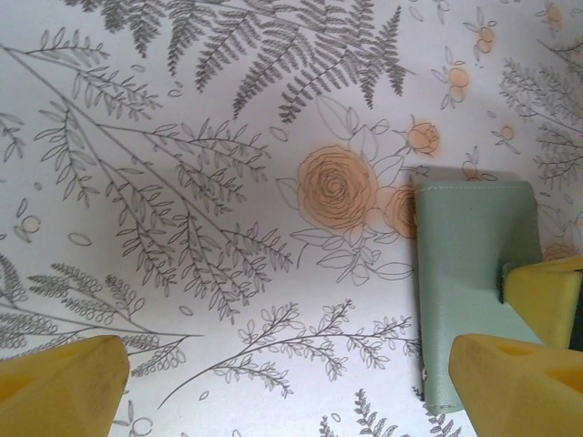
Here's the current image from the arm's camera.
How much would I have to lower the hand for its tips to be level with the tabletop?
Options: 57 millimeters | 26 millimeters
57 millimeters
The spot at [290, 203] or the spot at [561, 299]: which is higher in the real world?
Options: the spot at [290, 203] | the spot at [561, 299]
the spot at [561, 299]
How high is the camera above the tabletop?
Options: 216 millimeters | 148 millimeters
148 millimeters
